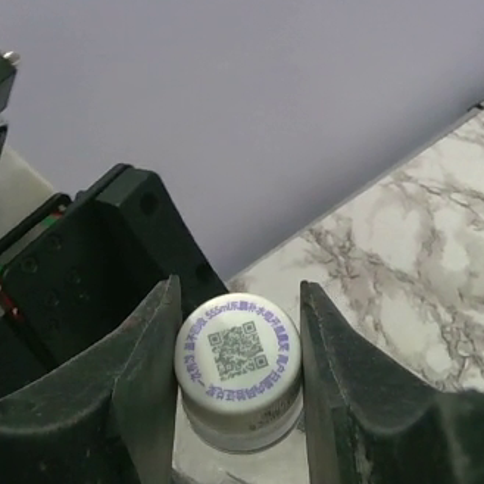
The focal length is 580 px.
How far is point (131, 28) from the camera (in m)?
0.557
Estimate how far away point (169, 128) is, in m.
0.631
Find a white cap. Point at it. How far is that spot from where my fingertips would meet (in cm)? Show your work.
Where the fingertips would meet: pixel (246, 296), depth: about 14.9 cm
White cap: pixel (237, 359), depth: about 12.7 cm
Ahead = object depth - fingertip depth = 12.7 - 14.9 = -2.2 cm
Right of the fingertips: about -0.1 cm
Down from the fingertips: about 1.1 cm
Total distance = sqrt(ahead^2 + right^2 + down^2) = sqrt((-2.2)^2 + (-0.1)^2 + 1.1^2) = 2.5 cm
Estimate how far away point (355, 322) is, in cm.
63.6
